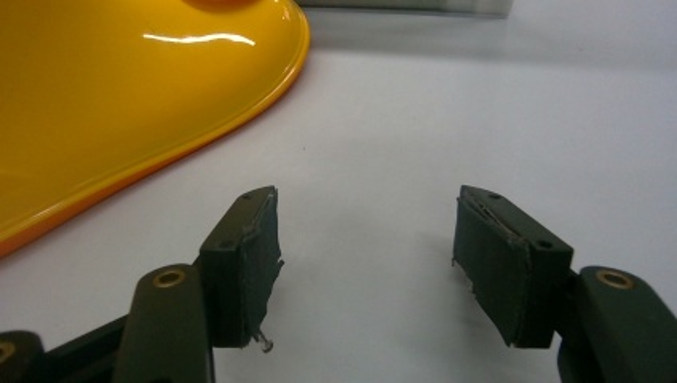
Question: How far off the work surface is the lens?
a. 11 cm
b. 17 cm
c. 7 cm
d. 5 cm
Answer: a

